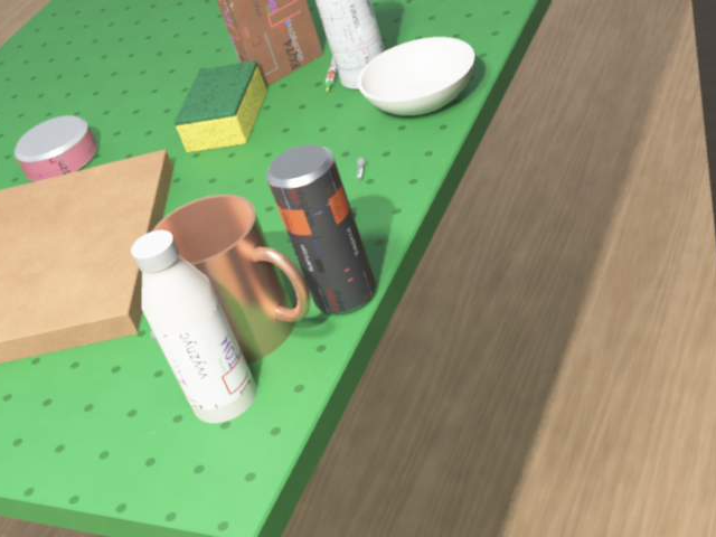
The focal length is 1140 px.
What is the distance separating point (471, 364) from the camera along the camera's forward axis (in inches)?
71.44

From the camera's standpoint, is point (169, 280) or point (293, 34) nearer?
point (169, 280)

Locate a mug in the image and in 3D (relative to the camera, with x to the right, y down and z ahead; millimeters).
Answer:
(239, 270), at (-88, 1, 853)

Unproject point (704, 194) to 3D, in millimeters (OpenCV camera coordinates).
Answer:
(595, -128, 1989)

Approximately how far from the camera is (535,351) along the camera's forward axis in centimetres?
179.9

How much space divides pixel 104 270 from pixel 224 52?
435 mm

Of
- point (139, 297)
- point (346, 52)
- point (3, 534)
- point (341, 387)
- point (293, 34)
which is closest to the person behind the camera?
point (341, 387)

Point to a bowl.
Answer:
(417,75)

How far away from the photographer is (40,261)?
1056mm

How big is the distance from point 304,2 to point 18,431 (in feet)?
1.887

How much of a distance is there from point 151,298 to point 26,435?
0.653 feet

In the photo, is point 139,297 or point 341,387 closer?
point 341,387

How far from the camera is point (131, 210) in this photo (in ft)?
3.550

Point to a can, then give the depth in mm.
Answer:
[321,228], 860 mm

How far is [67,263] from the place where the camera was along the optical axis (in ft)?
3.412

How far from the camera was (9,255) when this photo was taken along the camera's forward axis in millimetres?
1079

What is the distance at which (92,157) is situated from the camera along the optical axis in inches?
48.47

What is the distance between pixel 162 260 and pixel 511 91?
1.747 m

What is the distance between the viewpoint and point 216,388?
0.835 metres

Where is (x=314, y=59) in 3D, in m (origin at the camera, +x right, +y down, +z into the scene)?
(-0.048, -0.233, 1.277)

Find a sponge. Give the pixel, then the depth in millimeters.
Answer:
(220, 106), 1163 millimeters
